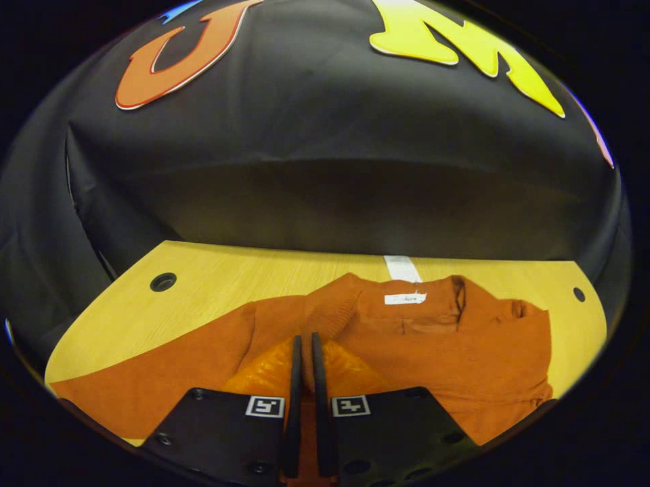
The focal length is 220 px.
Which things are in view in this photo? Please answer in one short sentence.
An orange garment, a light wooden table, a black gripper, black fabric and large colourful letters are in view.

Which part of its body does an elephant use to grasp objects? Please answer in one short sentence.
An elephant uses its trunk to grasp objects.

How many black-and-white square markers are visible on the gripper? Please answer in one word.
Two

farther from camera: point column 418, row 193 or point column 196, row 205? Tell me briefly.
Point column 196, row 205 is the more distant one.

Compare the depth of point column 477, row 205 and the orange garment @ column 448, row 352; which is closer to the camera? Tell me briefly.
The orange garment @ column 448, row 352, it seems.

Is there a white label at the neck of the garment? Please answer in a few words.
Yes, there is.

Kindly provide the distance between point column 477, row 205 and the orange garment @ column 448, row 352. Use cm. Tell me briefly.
The distance is about 22.7 centimeters.

